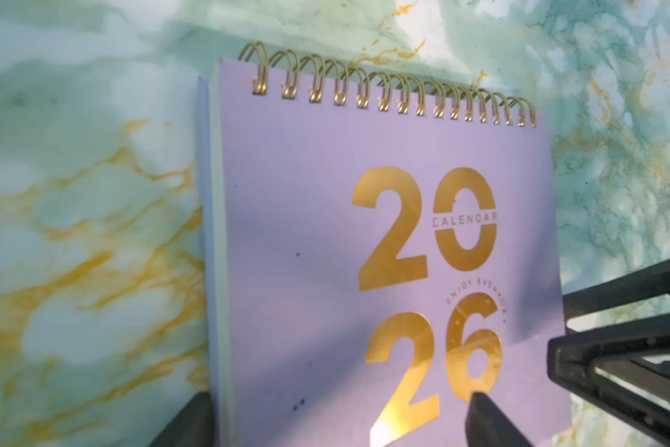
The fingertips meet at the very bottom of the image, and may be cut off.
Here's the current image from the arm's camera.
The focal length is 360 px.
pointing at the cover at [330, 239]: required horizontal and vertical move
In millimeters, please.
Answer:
1 left; 31 up
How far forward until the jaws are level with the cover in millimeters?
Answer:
31
